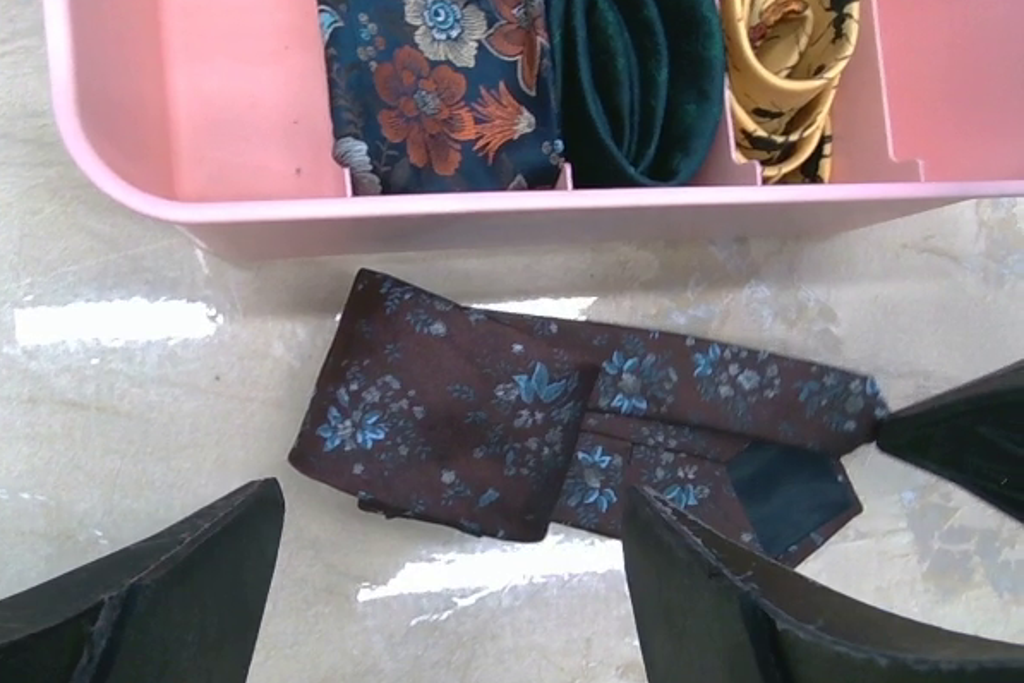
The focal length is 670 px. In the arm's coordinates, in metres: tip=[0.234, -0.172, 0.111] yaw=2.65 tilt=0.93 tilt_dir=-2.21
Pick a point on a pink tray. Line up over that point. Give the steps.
Pink tray: pixel (191, 81)
Going straight down, the gripper lands at: (421, 486)
Offset right in the picture: about -0.079 m
Offset up in the picture: about 0.139 m
Picture right, in the arm's axes = (cos(yaw), sin(yaw)) = (cos(2.65), sin(2.65)) = (-0.882, 0.472)
Picture up, in the arm's axes = (-sin(yaw), cos(yaw)) = (-0.472, -0.882)
Move = offset right * picture right + offset up * picture up = -0.079 * (-0.882, 0.472) + 0.139 * (-0.472, -0.882) = (0.004, -0.160) m
New position = tip + move = (0.234, -0.172) + (0.004, -0.160) = (0.238, -0.332) m
Distance to move = sqrt(0.004^2 + (-0.160)^2) = 0.160 m
Lined up before moving (within 0.02 m)? 0.160 >= 0.02, so no
